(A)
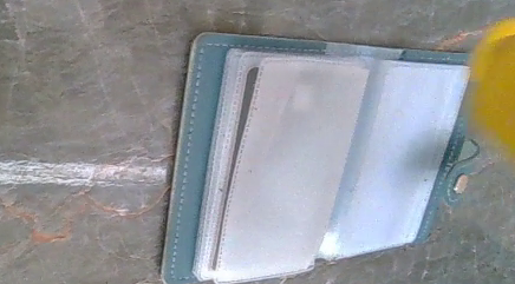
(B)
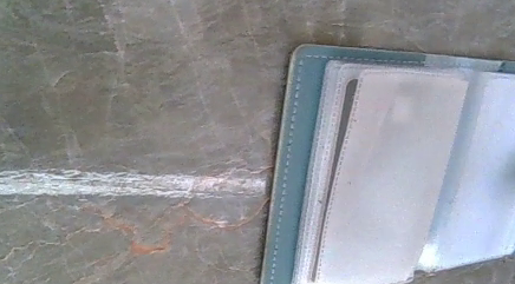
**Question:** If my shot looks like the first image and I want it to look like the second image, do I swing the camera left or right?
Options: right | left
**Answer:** left

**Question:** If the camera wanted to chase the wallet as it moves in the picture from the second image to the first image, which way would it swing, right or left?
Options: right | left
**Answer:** left

